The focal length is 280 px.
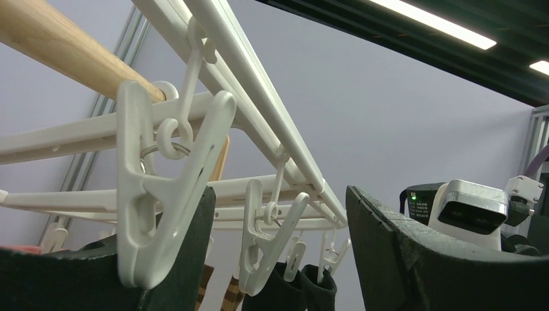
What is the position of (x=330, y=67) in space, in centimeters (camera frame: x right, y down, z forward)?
(12.2, -21.0, 66.4)

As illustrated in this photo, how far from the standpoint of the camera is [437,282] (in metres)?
0.061

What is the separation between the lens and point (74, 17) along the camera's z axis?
46.0 cm

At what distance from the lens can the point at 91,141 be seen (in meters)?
0.138

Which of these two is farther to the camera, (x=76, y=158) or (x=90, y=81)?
(x=76, y=158)

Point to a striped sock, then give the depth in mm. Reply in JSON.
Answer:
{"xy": [227, 297], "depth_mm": 358}

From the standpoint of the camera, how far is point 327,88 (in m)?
0.661

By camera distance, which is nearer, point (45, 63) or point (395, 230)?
point (395, 230)

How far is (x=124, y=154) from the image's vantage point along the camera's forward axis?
6.9 centimetres

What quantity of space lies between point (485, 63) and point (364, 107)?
7.523 feet

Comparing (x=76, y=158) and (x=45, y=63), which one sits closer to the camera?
(x=45, y=63)

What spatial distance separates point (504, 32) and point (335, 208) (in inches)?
91.63

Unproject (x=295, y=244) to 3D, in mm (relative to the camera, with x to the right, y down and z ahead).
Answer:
(20, 108, 338)

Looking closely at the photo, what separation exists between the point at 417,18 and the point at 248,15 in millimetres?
1738

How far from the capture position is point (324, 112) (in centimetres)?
65.8

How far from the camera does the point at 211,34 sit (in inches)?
3.03

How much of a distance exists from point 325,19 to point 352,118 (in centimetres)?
199.7

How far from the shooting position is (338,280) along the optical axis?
2.153 ft
